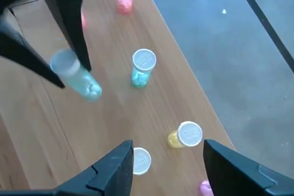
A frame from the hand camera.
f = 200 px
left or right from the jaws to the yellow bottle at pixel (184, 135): Right.
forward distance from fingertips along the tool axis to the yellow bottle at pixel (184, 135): 9.5cm.
